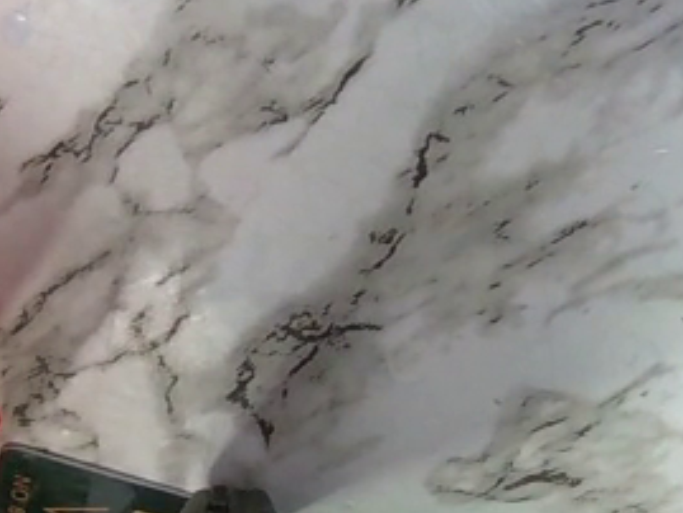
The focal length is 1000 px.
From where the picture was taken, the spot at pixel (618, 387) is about 13.1 cm away.
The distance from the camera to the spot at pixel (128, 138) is 11.7 cm.
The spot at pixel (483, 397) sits 13.3 cm from the camera.
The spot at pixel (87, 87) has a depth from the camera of 11.4 cm.
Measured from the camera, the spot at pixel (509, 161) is 11.6 cm away.
